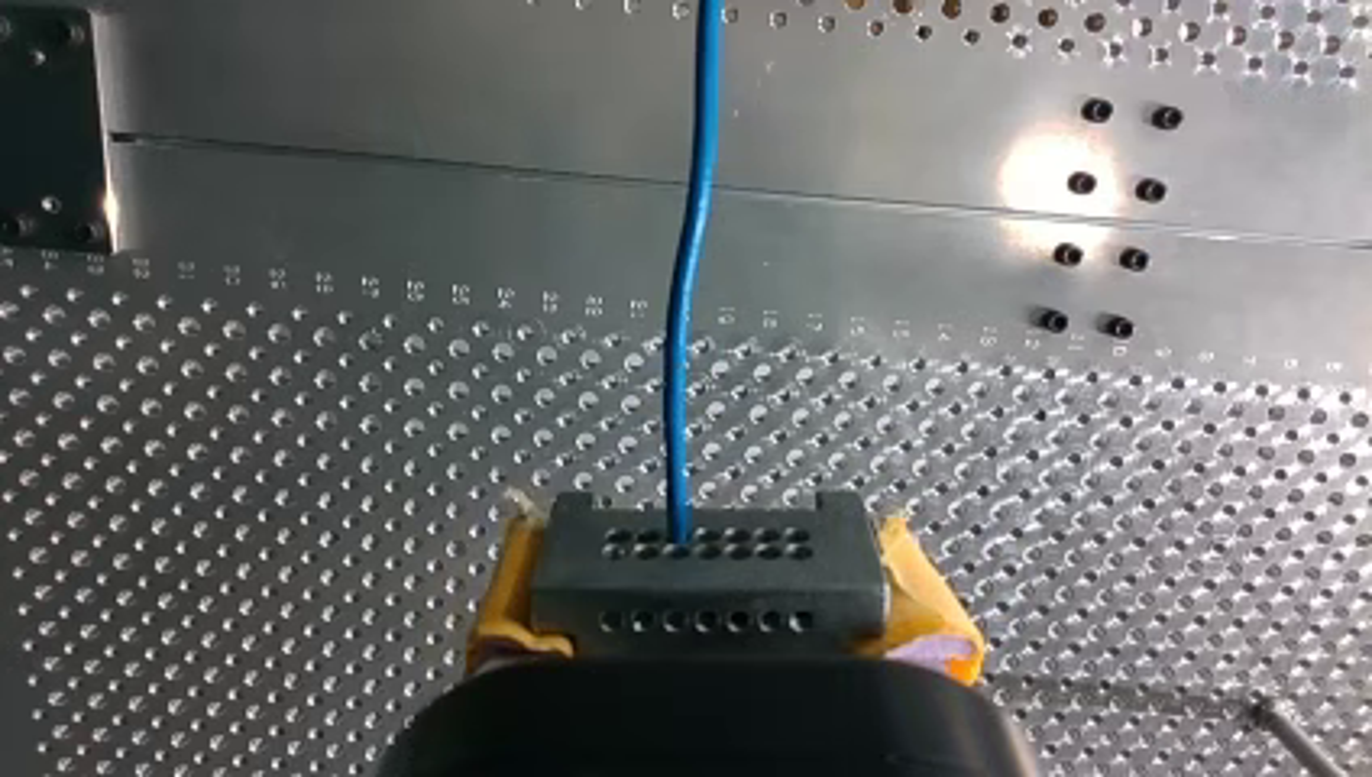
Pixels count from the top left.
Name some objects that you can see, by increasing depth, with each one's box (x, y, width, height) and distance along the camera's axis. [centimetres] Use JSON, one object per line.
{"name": "black metal plate", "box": [0, 6, 110, 247], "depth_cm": 41.5}
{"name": "black screw", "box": [0, 214, 39, 26], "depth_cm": 42.1}

